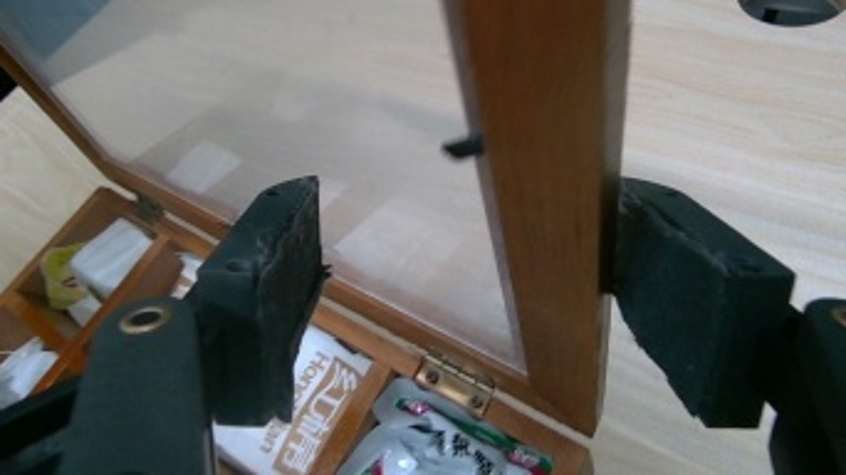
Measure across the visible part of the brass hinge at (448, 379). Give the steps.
Physical size ≈ 2.4 cm
Edge pixels: (421, 366), (489, 400)
Size in pixels = √((489 - 421)² + (400 - 366)²) = 76 px
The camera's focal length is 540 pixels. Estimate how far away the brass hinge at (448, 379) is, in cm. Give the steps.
Distance from the camera = focal length · physical size / size in pixels = 540 · 2.4 / 76 = 17.1 cm
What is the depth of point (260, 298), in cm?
6.9
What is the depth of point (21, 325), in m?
0.255
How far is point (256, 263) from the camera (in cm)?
7.0
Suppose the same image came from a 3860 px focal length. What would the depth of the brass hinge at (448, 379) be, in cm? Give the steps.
Distance from the camera = focal length · physical size / size in pixels = 3860 · 2.4 / 76 = 121.9 cm
